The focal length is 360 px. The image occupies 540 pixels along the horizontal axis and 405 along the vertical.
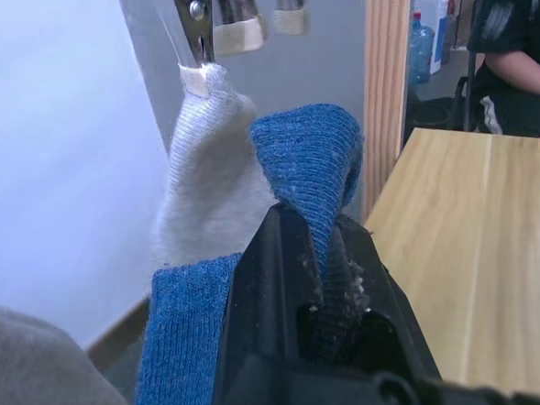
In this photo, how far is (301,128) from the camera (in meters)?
0.10

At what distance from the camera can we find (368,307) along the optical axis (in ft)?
0.20

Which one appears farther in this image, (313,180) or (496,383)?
(496,383)

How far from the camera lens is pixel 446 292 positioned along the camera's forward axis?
0.31 metres

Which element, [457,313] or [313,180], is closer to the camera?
[313,180]

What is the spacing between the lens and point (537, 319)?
268 millimetres

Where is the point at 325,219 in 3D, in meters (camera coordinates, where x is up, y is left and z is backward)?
(-0.004, -0.012, -0.079)

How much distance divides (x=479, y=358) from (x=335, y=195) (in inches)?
9.80

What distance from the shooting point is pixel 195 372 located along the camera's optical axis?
0.09m

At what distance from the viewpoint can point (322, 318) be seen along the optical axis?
0.07 metres

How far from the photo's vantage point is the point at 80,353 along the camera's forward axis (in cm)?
18.3

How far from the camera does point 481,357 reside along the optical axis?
25.8 cm

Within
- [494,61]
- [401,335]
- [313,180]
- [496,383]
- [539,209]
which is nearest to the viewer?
[401,335]

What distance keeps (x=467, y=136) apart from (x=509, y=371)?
0.34m

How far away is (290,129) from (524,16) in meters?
1.19

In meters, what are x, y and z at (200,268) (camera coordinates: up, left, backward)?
(-0.018, 0.019, -0.097)

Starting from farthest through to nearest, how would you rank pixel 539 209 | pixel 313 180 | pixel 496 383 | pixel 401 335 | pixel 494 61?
pixel 494 61, pixel 539 209, pixel 496 383, pixel 313 180, pixel 401 335

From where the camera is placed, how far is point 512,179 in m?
0.40

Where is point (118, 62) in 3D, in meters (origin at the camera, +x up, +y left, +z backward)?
(0.311, 0.337, -0.795)

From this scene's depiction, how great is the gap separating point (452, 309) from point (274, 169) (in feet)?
0.89

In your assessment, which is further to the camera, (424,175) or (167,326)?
(424,175)

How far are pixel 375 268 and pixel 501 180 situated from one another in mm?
416
